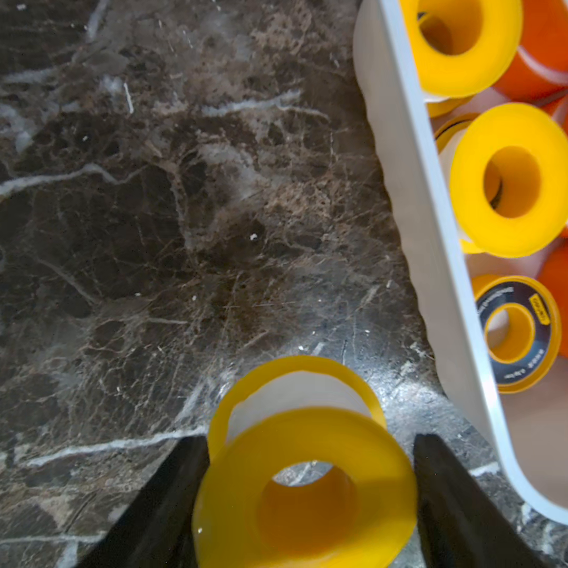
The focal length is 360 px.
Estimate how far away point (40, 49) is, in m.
0.153
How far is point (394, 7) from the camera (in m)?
0.112
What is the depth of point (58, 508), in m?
0.164
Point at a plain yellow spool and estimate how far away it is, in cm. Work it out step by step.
Location: (345, 520)
Opposite edges: (211, 461), (409, 461)
Size in pixels = 409 - 211 = 198 px
True size ~ 4.4 cm
Depth = focal length * true size / size in pixels = 360 * 4.4 / 198 = 8.0 cm
